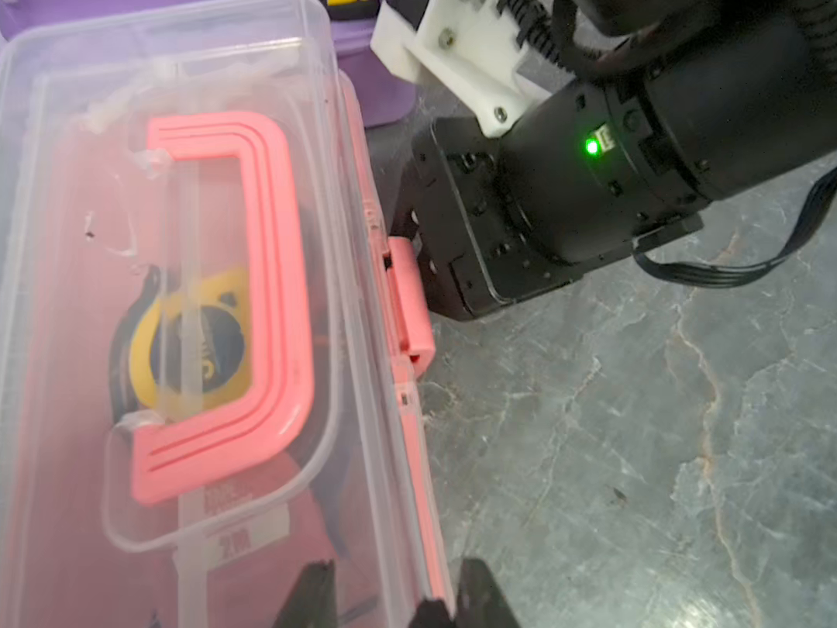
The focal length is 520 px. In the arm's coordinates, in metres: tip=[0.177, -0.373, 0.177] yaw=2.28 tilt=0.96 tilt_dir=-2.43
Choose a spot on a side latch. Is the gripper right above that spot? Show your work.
Side latch: at (409, 306)
Where the gripper would land: (383, 592)
Gap right in the image: about 0.011 m
Gap up in the image: about 0.085 m
Image right, in the arm's axes = (cos(yaw), sin(yaw)) = (cos(2.28), sin(2.28)) = (-0.651, 0.759)
Image up, in the arm's axes = (-sin(yaw), cos(yaw)) = (-0.759, -0.651)
Move = gap right * image right + gap up * image up = 0.011 * (-0.651, 0.759) + 0.085 * (-0.759, -0.651) = (-0.072, -0.047) m
Target = tip + move = (0.177, -0.373) + (-0.072, -0.047) = (0.105, -0.420) m
Length of the move = sqrt((-0.072)^2 + (-0.047)^2) = 0.086 m
Lined up (within 0.02 m)? 0.086 >= 0.02, so no
